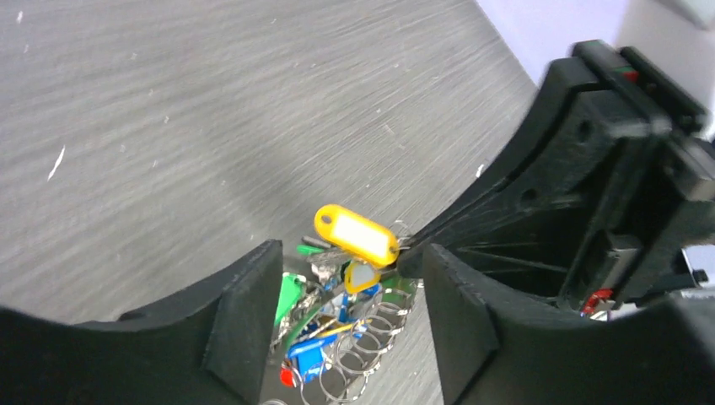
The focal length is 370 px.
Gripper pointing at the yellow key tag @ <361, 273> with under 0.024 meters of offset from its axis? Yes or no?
no

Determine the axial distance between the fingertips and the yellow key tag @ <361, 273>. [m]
0.019 meters

